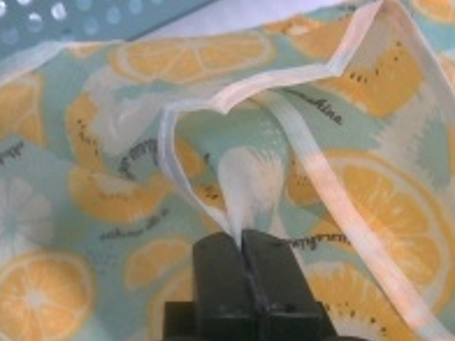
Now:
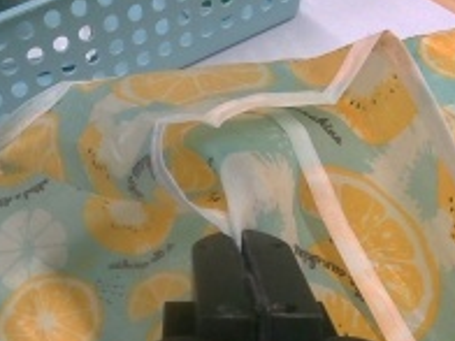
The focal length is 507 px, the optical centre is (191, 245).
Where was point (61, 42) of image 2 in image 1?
out of view
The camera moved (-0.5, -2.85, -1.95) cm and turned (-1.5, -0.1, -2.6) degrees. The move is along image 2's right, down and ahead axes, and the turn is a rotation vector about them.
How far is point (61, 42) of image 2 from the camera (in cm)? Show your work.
Same point in image 1: out of view, so can't triangulate
Depth: about 26.7 cm
